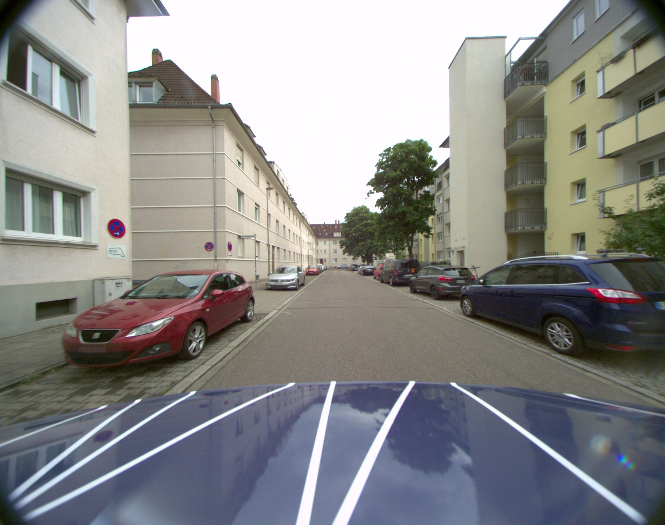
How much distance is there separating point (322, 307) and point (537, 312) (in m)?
6.14

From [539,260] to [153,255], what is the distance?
2489cm

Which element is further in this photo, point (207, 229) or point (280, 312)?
point (207, 229)

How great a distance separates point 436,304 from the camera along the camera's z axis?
31.7 ft

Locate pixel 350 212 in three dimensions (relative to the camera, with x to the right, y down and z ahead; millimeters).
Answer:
(4635, -14308, 63666)

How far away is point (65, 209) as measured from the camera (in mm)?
6081

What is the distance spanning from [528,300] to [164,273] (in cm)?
1603

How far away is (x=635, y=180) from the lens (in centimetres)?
1037

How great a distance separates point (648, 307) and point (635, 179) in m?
12.3

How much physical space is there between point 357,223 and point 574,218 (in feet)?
165

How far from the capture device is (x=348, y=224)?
63049mm

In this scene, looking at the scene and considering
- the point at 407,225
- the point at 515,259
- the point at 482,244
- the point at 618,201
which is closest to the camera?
the point at 618,201

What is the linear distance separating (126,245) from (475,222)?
17866mm

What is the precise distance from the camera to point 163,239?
13273 millimetres

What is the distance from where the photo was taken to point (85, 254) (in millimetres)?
6127

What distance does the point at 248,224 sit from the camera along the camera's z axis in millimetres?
16895

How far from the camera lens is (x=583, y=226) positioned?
1205 centimetres

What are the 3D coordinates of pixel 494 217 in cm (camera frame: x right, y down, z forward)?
(1051, -310, 1532)

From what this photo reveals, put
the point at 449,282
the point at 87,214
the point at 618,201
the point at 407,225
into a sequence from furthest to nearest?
1. the point at 407,225
2. the point at 618,201
3. the point at 449,282
4. the point at 87,214

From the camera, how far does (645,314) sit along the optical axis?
10.5ft

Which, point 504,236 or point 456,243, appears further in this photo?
point 456,243

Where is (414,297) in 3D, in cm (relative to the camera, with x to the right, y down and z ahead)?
(412, 165, 1195)
